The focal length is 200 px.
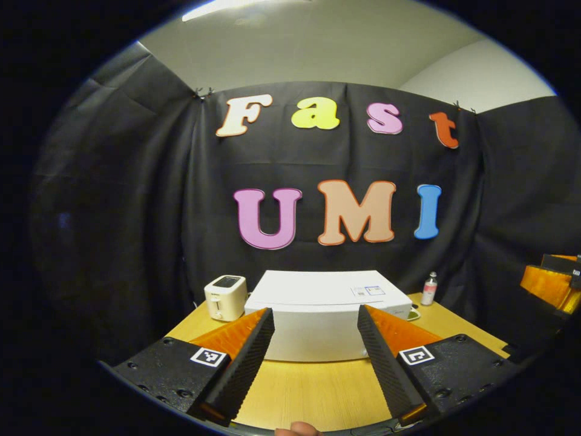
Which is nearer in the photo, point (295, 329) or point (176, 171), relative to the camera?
point (295, 329)

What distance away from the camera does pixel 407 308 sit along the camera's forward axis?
1.105ft

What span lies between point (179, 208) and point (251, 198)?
36.1 cm

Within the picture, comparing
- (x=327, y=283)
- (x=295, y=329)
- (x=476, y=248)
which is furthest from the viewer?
(x=476, y=248)

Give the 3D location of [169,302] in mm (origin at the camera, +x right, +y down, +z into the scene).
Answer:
(-560, 417, 666)

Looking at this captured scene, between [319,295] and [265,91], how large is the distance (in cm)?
105.5

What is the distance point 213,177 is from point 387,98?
100.4cm

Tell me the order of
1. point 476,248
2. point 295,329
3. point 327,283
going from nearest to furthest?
point 295,329
point 327,283
point 476,248

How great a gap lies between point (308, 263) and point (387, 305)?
461 millimetres

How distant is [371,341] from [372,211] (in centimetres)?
73.3

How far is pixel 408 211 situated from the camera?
74.5cm

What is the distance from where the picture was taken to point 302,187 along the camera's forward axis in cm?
79.0

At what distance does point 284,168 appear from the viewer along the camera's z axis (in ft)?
2.64

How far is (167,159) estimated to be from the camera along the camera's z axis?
2.338 feet

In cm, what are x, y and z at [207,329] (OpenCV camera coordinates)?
(-30.9, 44.1, 53.5)

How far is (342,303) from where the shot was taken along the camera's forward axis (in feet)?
1.23

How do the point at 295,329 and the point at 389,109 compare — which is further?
the point at 389,109

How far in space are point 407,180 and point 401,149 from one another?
17.7cm

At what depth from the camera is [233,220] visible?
2.710 ft

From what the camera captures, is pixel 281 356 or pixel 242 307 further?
pixel 242 307

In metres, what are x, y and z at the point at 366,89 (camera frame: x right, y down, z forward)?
(0.379, -0.794, 0.769)

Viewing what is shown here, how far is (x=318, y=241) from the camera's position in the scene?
782 millimetres

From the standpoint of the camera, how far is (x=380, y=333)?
85 millimetres
